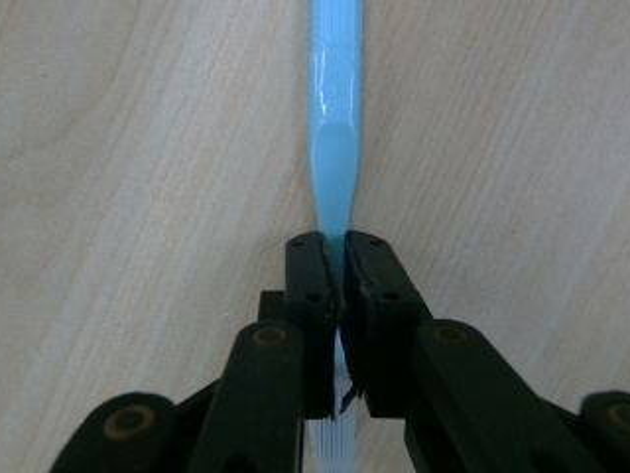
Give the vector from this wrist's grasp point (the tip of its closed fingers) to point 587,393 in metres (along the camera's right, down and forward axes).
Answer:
(0.066, 0.035, 0.003)

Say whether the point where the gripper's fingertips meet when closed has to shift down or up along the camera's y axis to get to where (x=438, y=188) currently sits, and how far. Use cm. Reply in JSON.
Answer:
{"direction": "up", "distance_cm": 1.8}

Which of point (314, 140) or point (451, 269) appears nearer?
point (314, 140)

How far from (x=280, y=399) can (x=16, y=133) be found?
9.4 cm

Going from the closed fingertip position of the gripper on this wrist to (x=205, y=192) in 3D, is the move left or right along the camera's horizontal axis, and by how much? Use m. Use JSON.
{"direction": "left", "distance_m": 0.033}

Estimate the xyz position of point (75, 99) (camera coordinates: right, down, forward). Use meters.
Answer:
(-0.058, -0.033, 0.100)

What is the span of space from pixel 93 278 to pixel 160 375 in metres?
0.030

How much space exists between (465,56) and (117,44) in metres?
0.083

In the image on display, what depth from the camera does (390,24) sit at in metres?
0.101

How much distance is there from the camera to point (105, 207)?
0.339 ft

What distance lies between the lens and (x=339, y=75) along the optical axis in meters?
0.081

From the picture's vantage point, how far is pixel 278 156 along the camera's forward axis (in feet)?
0.341

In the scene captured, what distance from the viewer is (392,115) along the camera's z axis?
10.4cm

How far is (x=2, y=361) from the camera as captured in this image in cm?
10.7

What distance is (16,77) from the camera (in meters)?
0.099

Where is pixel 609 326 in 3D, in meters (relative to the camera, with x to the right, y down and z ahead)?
(0.077, 0.023, 0.114)

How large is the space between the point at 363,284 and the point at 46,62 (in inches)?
3.59

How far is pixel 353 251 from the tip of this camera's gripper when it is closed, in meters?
0.027

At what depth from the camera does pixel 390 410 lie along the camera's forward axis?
74 millimetres

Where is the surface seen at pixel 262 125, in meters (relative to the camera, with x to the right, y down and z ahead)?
(-0.013, -0.027, 0.103)

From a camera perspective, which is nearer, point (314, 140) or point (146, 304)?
point (314, 140)

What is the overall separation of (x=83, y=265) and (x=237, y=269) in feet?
0.127

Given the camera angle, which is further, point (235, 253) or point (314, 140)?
point (235, 253)

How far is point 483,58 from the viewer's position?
0.339 feet

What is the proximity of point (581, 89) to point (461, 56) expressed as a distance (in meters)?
0.031
